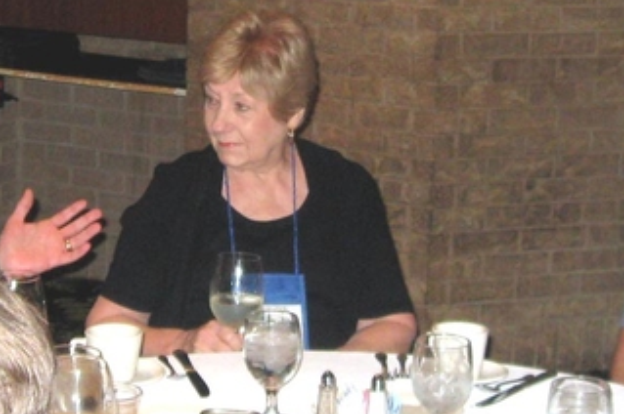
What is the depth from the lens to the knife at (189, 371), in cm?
281.8
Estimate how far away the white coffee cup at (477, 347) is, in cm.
280.3
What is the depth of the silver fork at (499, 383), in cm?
282.4
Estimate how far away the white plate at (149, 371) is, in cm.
283.4
